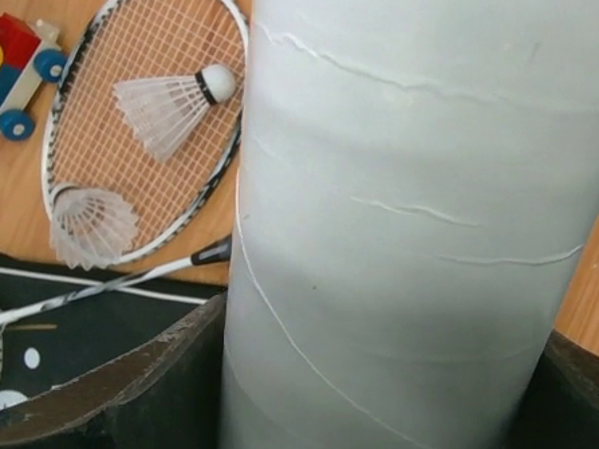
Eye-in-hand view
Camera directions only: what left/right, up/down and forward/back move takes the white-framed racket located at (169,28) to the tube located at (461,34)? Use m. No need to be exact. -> right by 0.17, down by 0.15, back by 0.39
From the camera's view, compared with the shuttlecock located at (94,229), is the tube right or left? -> right
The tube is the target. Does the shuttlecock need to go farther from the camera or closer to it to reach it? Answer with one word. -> closer
